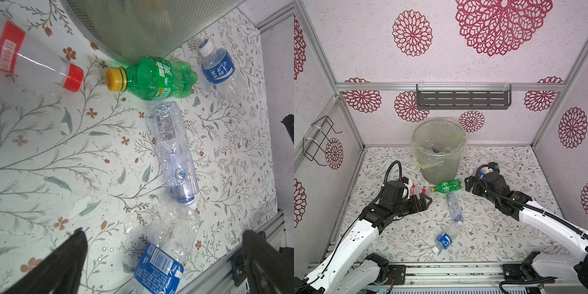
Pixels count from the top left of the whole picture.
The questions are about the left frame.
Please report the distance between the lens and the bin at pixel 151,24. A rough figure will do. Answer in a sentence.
The bin at pixel 151,24 sits about 192mm away.
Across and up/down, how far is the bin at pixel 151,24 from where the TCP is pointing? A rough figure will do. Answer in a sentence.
Adjust 20mm left and 119mm up.
